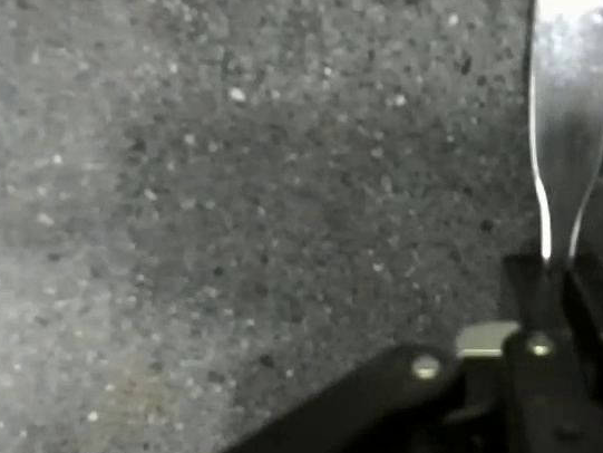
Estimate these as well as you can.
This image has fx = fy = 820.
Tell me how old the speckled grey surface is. I can't tell the surface's age from a photo.
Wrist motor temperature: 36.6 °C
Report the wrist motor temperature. 36.6 °C
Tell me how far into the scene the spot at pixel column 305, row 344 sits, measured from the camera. 18.6cm.
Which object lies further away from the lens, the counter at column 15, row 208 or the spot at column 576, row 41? The counter.
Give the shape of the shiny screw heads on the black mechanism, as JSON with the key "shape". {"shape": "round"}
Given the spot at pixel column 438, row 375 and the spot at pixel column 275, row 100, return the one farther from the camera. The spot at pixel column 275, row 100.
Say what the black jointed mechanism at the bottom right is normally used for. Grasping and holding things
